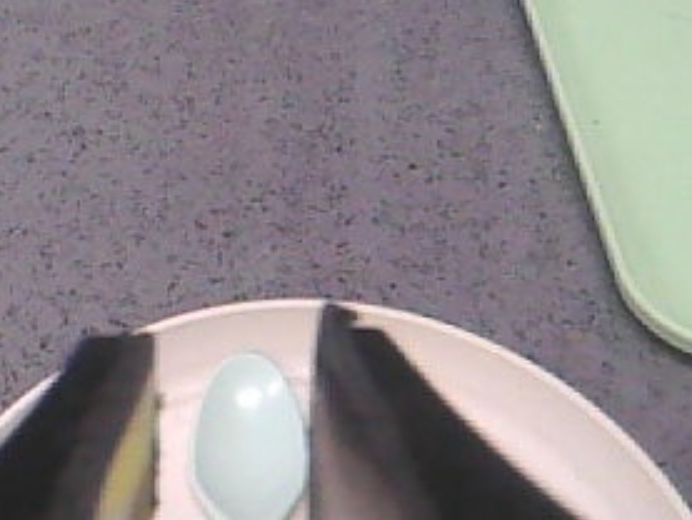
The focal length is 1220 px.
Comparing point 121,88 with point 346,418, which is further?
point 121,88

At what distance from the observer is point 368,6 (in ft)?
1.665

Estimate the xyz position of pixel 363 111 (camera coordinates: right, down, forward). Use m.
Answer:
(0.007, -0.056, 0.460)

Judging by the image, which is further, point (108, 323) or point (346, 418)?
point (108, 323)

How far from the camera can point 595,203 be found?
1.339ft

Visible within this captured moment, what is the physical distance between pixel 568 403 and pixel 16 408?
0.155 m

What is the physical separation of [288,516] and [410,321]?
0.211 feet

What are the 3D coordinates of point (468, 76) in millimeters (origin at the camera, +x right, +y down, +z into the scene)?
(47, -71, 476)

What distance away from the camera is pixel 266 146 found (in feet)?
1.466

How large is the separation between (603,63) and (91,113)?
0.198 m

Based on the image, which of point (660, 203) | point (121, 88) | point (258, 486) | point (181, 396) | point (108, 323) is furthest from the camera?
point (121, 88)

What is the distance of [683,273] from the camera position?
40.3cm

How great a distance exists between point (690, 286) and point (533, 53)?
0.127 m

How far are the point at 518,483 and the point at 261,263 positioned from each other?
1.045 ft

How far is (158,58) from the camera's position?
1.583 feet

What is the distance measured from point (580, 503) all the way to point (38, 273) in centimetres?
18.4

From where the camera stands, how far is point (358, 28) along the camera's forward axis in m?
0.496

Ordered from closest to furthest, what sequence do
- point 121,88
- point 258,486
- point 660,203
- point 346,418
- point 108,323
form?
point 346,418, point 258,486, point 108,323, point 660,203, point 121,88

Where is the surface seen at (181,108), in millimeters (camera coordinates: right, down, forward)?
(-63, -57, 461)

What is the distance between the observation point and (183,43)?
0.489 m

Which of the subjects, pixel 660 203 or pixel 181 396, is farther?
pixel 660 203

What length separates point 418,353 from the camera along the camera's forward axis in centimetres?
35.8

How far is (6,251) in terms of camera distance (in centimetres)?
40.9
